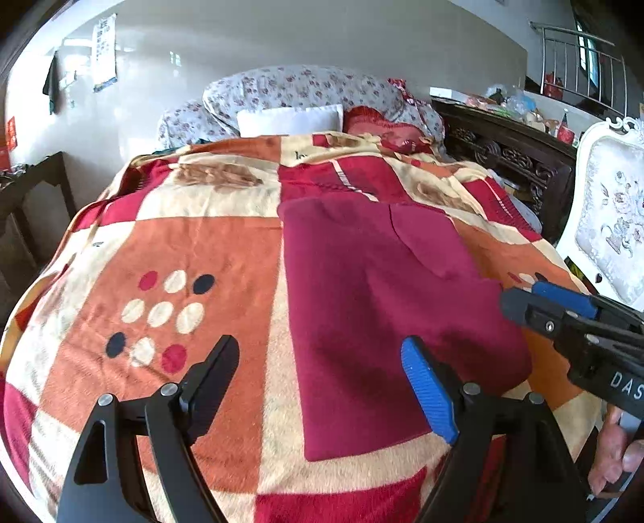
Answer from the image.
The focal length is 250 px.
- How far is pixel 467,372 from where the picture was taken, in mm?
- 130 millimeters.
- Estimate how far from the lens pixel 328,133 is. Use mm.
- I'd estimate 599 millimeters.
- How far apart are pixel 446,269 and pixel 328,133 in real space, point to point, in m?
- It's about 0.56 meters.
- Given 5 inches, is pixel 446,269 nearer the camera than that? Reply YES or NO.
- NO
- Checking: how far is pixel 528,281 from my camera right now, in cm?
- Around 30 centimeters.
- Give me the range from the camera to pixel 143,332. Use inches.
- Close to 8 inches.
